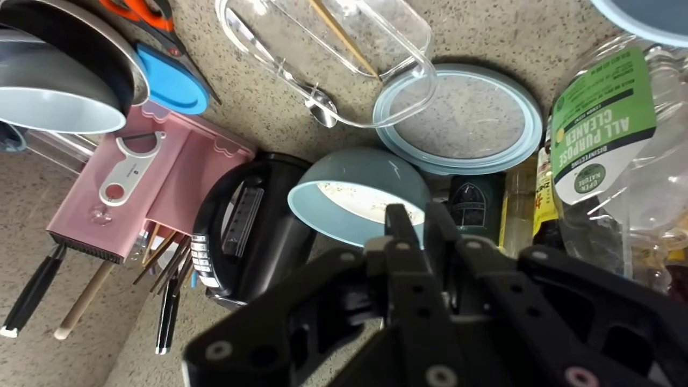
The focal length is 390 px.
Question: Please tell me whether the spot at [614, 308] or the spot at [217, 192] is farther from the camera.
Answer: The spot at [217, 192]

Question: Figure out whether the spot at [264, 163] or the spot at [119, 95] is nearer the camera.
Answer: The spot at [119, 95]

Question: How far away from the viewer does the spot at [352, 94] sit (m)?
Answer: ~0.473m

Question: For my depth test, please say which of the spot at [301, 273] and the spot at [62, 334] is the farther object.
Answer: The spot at [62, 334]

